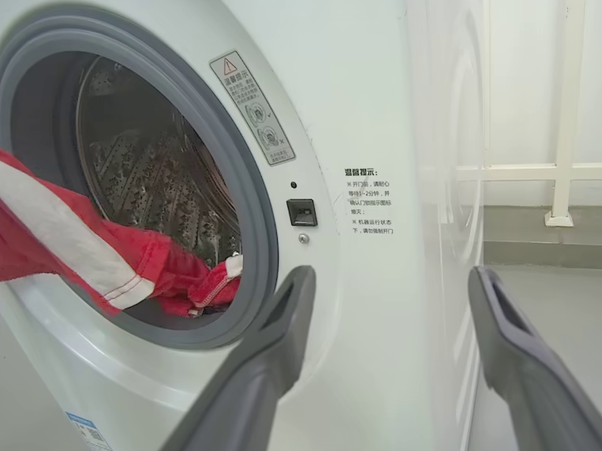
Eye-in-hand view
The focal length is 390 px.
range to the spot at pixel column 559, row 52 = 87.9 cm.
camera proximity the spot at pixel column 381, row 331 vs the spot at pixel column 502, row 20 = The spot at pixel column 381, row 331.
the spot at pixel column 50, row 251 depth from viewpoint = 31.1 cm.
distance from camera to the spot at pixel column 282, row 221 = 31.0 cm.
